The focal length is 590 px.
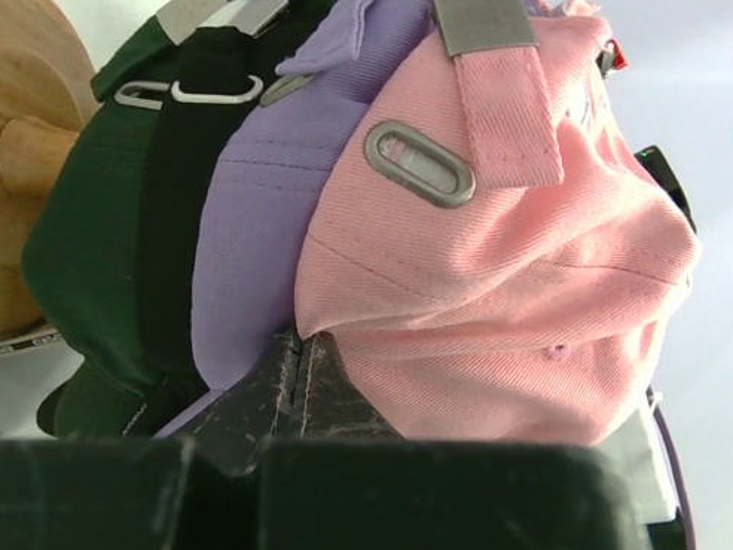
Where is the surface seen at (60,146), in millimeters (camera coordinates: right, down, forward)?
(-130, -55, 238)

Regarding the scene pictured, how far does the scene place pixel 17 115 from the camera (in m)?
0.24

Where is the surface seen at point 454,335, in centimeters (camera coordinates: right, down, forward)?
(2.1, 1.4, 14.1)

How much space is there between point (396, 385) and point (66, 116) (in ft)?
0.72

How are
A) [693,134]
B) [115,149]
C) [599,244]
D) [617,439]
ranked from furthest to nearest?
[693,134]
[617,439]
[115,149]
[599,244]

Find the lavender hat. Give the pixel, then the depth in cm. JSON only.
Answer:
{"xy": [257, 211], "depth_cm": 13.5}

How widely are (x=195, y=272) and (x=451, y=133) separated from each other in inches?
2.71

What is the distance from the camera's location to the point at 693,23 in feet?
2.57

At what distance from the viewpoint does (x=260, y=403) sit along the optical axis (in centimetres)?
9.2

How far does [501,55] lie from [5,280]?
226 mm

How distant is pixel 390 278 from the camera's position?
129 mm

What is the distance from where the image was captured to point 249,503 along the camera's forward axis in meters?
0.05

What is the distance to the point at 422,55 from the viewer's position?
129 millimetres

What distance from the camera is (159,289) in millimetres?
152

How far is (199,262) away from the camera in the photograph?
140mm

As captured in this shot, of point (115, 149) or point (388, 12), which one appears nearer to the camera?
point (388, 12)

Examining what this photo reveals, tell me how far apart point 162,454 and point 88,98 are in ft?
0.96

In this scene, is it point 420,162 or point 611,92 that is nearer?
point 420,162
